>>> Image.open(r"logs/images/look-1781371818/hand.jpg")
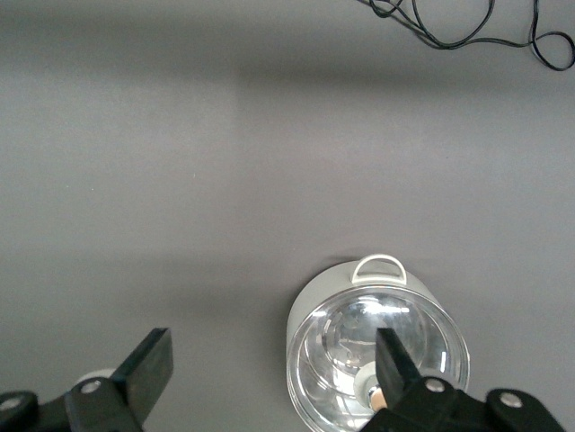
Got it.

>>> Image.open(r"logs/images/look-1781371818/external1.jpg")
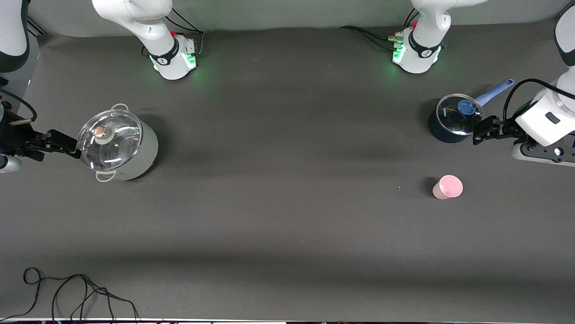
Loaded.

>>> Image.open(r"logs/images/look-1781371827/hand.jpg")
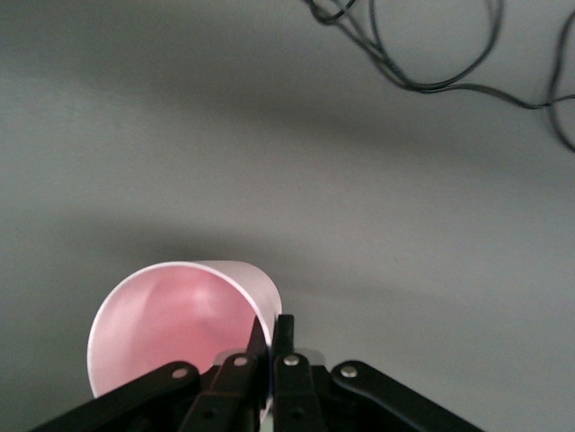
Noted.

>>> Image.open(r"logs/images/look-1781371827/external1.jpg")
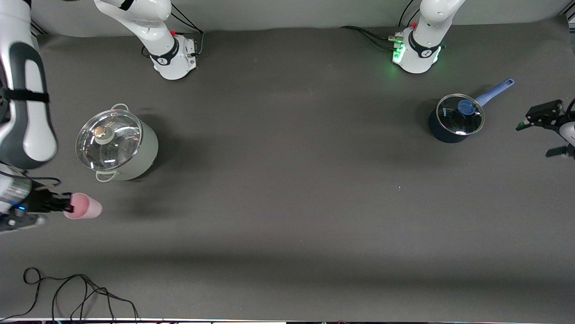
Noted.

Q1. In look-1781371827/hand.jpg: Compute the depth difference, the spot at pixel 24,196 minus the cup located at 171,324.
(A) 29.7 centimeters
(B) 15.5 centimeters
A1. (B) 15.5 centimeters

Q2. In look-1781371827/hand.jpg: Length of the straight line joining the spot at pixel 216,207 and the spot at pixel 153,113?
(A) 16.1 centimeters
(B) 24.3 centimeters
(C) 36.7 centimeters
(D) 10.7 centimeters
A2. (D) 10.7 centimeters

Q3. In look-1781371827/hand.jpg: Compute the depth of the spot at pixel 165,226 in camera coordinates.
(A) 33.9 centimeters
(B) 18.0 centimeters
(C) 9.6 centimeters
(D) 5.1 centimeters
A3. (A) 33.9 centimeters

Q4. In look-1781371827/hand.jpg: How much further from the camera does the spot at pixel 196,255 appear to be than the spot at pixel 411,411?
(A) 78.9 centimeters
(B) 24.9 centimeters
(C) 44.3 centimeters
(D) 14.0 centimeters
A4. (B) 24.9 centimeters

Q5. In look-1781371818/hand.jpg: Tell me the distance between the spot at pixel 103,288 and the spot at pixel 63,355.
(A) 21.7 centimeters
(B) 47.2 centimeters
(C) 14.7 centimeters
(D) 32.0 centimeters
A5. (C) 14.7 centimeters

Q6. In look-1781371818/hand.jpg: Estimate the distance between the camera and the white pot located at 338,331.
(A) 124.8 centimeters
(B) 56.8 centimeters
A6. (B) 56.8 centimeters

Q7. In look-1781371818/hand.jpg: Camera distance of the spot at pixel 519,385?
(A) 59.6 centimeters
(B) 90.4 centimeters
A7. (A) 59.6 centimeters

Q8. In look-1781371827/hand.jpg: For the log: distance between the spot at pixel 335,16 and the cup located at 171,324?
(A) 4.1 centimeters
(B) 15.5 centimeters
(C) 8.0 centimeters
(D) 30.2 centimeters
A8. (D) 30.2 centimeters

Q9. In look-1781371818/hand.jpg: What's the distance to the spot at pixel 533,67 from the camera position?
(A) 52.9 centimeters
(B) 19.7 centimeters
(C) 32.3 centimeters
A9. (A) 52.9 centimeters

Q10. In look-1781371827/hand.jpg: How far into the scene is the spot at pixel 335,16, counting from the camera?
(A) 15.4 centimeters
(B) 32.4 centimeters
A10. (B) 32.4 centimeters

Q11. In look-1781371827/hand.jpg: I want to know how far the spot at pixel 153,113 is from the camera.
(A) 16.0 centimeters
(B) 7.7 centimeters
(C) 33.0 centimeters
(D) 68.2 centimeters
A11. (C) 33.0 centimeters

